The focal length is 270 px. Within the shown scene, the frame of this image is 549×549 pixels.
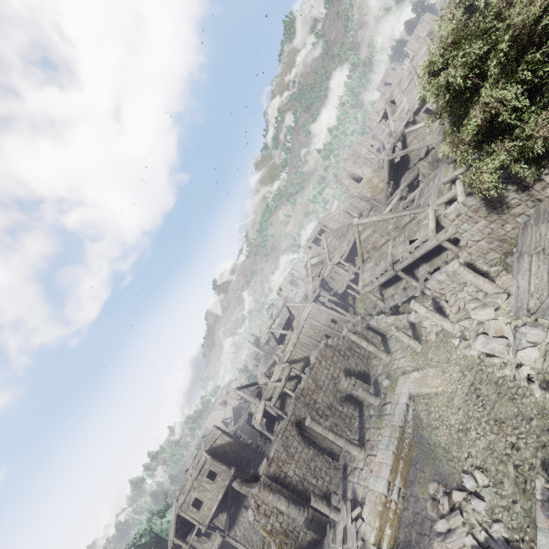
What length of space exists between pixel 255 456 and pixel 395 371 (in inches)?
773

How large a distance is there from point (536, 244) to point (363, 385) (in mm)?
15670

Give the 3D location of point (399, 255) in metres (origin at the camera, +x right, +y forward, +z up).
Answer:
(9.12, 20.06, 1.41)

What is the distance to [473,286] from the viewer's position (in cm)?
1467

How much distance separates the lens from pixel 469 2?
49.8ft

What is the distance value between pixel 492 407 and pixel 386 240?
13723 millimetres

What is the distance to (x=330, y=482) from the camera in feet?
60.2

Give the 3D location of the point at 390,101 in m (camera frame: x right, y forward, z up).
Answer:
(14.57, 34.41, 21.67)

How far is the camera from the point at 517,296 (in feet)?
25.8

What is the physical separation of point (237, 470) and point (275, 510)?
13838mm

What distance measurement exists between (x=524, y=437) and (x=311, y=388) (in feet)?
44.0

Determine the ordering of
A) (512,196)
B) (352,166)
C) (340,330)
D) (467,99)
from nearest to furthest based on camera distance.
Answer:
(467,99) < (512,196) < (340,330) < (352,166)

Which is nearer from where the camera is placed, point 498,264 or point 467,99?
point 467,99

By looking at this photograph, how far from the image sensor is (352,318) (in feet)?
115

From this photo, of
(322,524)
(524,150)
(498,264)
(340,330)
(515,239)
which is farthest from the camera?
(340,330)

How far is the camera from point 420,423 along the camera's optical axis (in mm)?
14586

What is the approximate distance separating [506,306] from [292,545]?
58.5 ft

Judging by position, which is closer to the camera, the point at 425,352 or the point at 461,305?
the point at 461,305

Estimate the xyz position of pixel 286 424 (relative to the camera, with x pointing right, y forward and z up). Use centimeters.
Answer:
(82, 1938, -1057)

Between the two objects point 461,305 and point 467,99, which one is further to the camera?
point 461,305

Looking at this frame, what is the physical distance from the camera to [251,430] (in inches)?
2813

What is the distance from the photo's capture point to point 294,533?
54.6 ft

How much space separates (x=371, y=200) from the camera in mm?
50875
